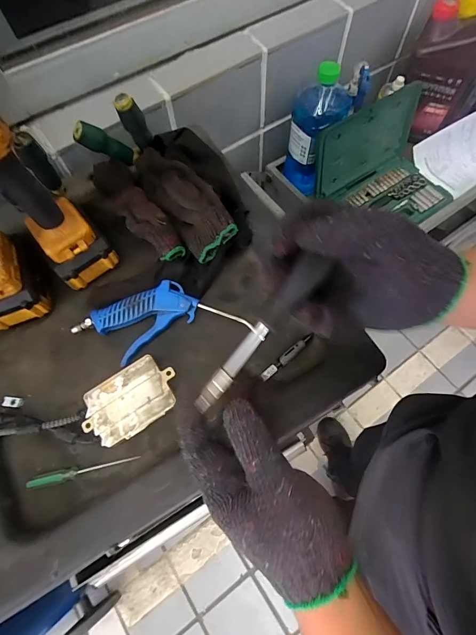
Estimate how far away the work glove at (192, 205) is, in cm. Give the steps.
Opposite edges: (146, 148), (221, 245)
Actual size across the line of sight ≈ 16.8 cm
Apparent size = √((221 - 146)² + (245 - 148)²) = 123 px
Focal length ≈ 330 px
Distance = focal length × actual size / apparent size = 330 × 16.8 / 123 = 45.1 cm
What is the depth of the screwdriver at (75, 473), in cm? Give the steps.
Opposite edges: (26, 482), (137, 459)
Actual size across the line of sight ≈ 12.6 cm
Apparent size = √((137 - 26)² + (482 - 459)²) = 113 px
Distance = focal length × actual size / apparent size = 330 × 12.6 / 113 = 36.8 cm
